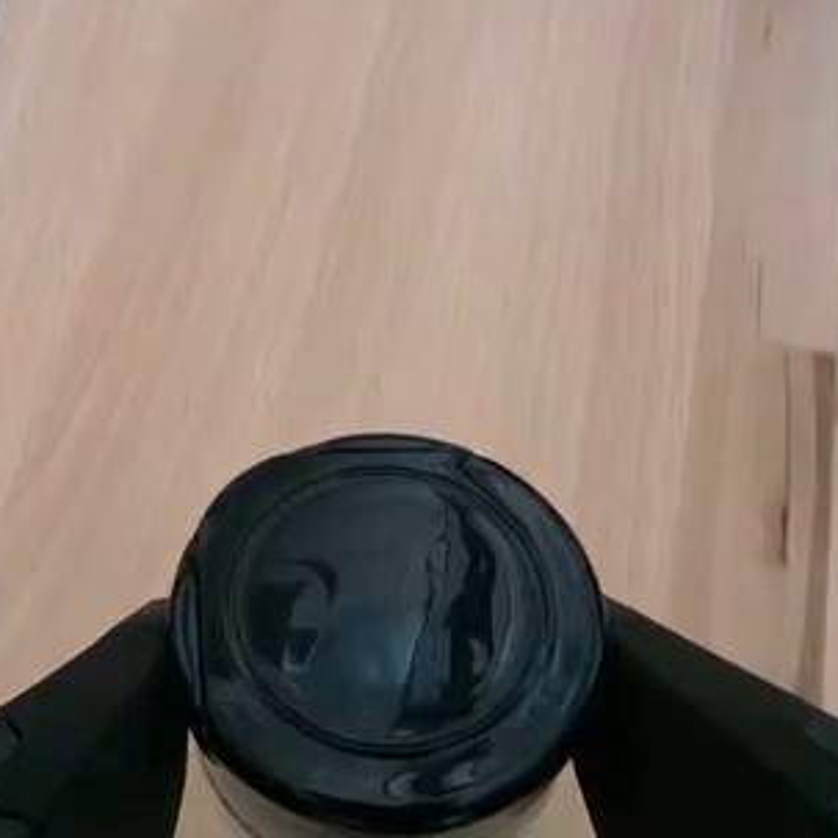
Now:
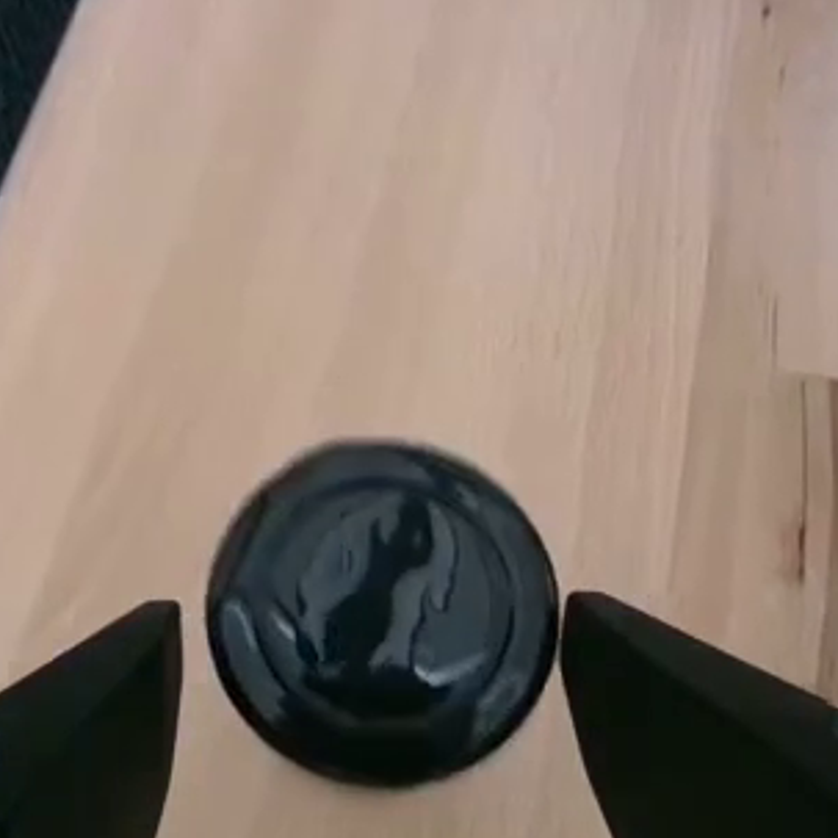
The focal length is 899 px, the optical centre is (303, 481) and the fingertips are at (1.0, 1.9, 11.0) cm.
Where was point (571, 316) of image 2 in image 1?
[566, 281]
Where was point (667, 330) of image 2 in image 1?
[673, 299]
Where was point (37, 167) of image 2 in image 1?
out of view
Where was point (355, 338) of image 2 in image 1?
[326, 307]
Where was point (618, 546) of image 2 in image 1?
[620, 536]
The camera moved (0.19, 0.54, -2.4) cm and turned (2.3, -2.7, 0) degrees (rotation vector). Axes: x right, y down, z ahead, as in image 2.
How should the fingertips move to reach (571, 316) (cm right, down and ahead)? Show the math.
Match in image 1: (566, 281)
Lens distortion: small
With the camera's turn undone = (566, 281) rotated by (-2.3, 2.7, 0) degrees = (610, 316)
Parallax in x = 610 - 571 = 39 px
Pixels from centre = 610 - 303 = 307 px
Depth = (focal length * move right - pixels from centre * move ahead) / parallax = (899 * 0.19 - 307 * (-2.4)) / 39 = (170.81 - (-736.8)) / 39 = 907.61 / 39 = 23.3 cm
Right of the camera = (x - centre x) * depth / focal length = (571 - 303) * 23.3 / 899 = 6.9 cm
Down from the camera = (y - centre y) * depth / focal length = (316 - 481) * 23.3 / 899 = -4.3 cm
Offset = (right, down, depth) - fingertips = (6.9, -4.3, 23.3) - (1.0, 1.9, 11.0) = (5.9, -6.2, 12.3) cm
Would closing now pinch that exact spot? no
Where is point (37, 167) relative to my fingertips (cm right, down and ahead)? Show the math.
Match in image 1: out of view, so can't triangulate
Depth by eye ≈ 26.4 cm
Right of the camera = (x - centre x) * depth / focal length = (37 - 303) * 26.4 / 899 = -7.8 cm
Down from the camera = (y - centre y) * depth / focal length = (167 - 481) * 26.4 / 899 = -9.2 cm
Offset = (right, down, depth) - fingertips = (-7.8, -9.2, 26.4) - (1.0, 1.9, 11.0) = (-8.8, -11.1, 15.4) cm
Would closing now pinch that exact spot? no
